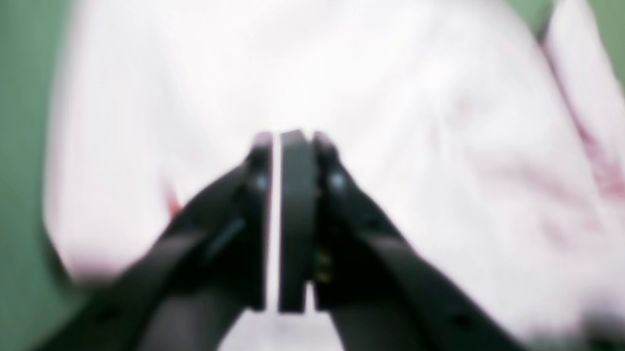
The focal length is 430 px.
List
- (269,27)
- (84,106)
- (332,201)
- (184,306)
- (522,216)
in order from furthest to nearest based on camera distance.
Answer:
(522,216) > (269,27) > (84,106) > (332,201) > (184,306)

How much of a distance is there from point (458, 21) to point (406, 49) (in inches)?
2.47

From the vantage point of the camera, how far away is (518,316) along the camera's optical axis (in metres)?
0.348

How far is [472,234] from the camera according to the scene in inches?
12.96

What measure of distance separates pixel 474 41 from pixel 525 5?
86 mm

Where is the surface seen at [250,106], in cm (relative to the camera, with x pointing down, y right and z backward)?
(-3.9, -3.5, -23.9)

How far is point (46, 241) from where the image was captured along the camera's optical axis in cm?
18.0

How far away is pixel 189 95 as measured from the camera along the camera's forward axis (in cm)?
22.1

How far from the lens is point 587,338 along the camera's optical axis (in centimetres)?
40.6

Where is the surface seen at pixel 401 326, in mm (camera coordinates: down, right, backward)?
(25, 14, -70)

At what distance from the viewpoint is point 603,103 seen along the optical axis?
0.433 metres

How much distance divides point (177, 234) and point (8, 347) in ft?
0.484

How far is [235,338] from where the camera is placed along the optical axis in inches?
8.84

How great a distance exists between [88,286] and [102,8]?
0.133m

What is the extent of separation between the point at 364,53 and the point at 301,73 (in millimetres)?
51

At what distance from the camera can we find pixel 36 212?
0.586 feet

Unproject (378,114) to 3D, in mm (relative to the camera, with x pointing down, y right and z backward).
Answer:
(-40, 42, -284)

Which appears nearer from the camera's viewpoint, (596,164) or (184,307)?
(184,307)

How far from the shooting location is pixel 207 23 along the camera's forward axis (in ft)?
0.751

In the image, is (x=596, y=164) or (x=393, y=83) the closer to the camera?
(x=393, y=83)

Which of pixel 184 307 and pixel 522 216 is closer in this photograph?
pixel 184 307

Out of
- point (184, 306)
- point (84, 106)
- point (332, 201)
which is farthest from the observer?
point (84, 106)

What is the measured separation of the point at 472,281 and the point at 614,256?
192 millimetres
